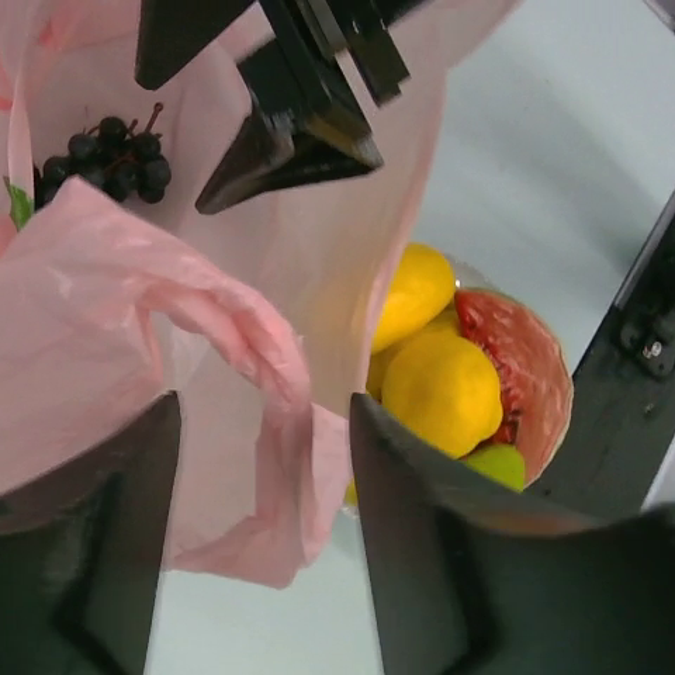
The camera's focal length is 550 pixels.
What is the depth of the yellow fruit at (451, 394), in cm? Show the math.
Actual size ≈ 7.5 cm
Opposite edges: (398, 353), (495, 428)
Apparent size = √((495 - 398)² + (428 - 353)²) = 123 px
Depth = focal length × actual size / apparent size = 550 × 7.5 / 123 = 33.5 cm
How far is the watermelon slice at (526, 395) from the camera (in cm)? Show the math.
Actual size ≈ 12.5 cm
Opposite edges: (501, 294), (544, 468)
Apparent size = √((544 - 501)² + (468 - 294)²) = 179 px
Depth = focal length × actual size / apparent size = 550 × 12.5 / 179 = 38.4 cm
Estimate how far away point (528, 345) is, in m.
0.378
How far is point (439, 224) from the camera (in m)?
0.463
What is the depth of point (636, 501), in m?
0.486
